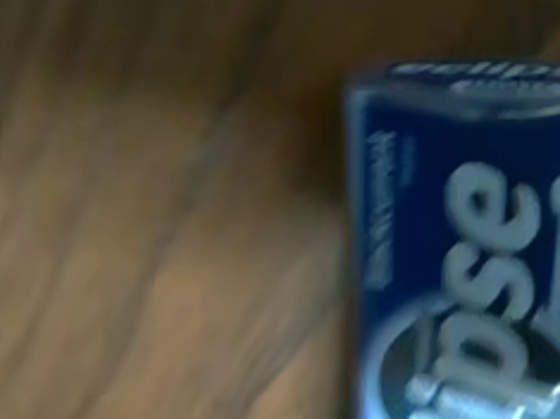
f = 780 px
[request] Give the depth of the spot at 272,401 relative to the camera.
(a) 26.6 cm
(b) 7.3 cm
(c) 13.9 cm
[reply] c
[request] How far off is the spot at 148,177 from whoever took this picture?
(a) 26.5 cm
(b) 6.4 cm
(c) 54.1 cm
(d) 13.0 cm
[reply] d
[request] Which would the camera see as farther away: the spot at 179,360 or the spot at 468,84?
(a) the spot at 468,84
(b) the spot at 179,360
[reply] b
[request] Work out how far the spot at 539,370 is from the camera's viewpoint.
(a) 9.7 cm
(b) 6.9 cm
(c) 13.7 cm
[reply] a
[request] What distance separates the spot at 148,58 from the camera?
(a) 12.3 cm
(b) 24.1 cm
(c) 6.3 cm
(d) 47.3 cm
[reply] a
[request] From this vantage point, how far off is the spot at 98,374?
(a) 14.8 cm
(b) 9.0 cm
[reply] a
